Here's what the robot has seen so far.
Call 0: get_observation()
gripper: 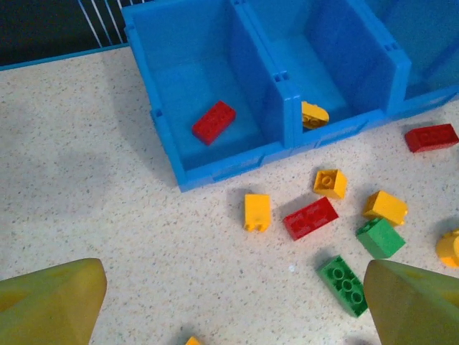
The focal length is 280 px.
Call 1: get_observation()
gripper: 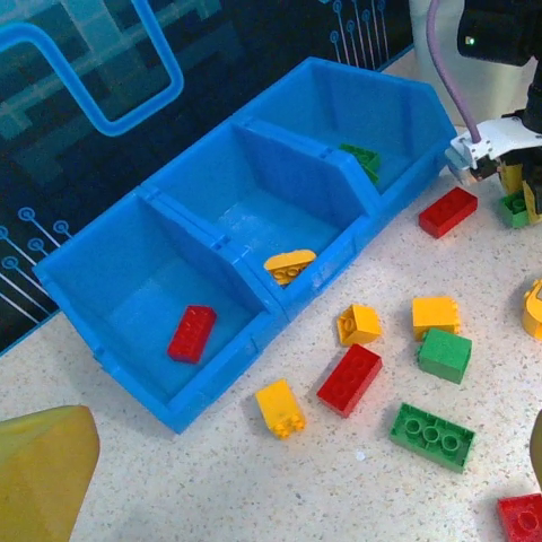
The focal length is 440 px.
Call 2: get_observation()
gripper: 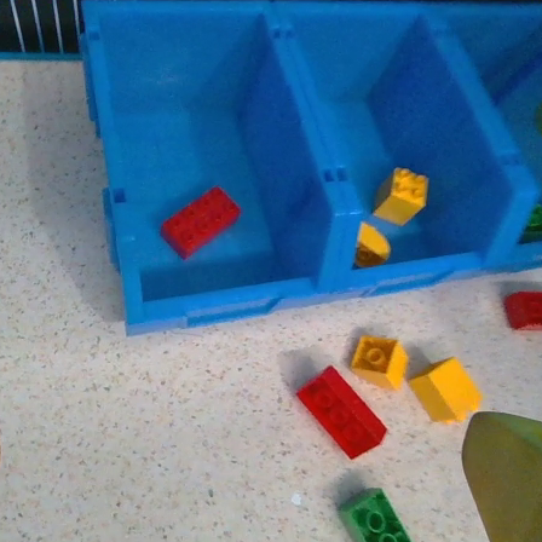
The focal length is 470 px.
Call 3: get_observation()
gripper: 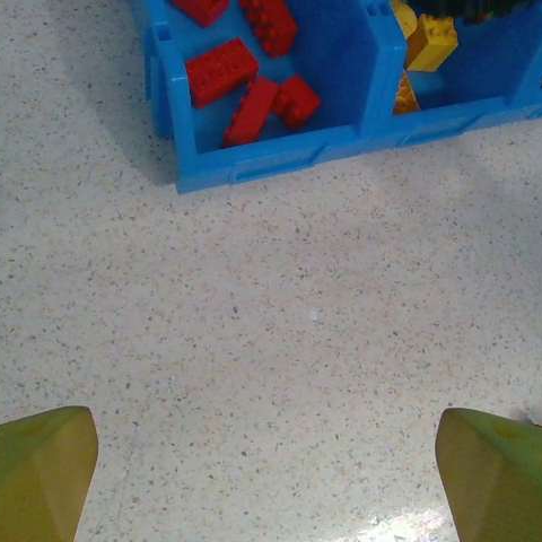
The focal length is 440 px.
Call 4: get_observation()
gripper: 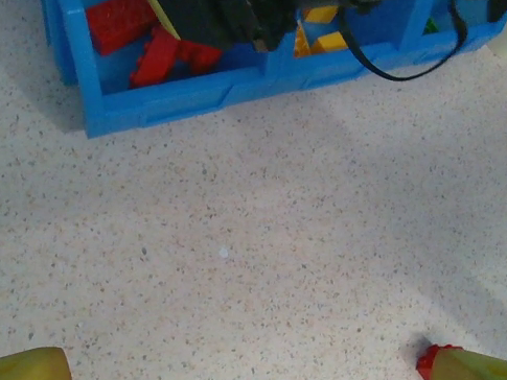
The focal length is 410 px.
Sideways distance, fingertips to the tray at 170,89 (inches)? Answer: Left: 2 in.
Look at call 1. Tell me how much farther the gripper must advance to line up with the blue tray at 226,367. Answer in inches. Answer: 10 in.
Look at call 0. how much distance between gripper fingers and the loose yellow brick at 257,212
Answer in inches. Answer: 10 in.
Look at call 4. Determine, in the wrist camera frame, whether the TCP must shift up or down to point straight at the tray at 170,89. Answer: Up.
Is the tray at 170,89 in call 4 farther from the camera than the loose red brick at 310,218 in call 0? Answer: Nope.
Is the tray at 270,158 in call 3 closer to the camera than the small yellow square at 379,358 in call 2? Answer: Yep.
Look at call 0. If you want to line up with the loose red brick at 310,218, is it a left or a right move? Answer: Right.
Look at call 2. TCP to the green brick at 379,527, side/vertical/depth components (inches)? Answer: Right: 4 in, down: 9 in, forward: 6 in.
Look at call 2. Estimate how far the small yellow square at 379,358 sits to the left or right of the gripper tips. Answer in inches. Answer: Right: 5 in.
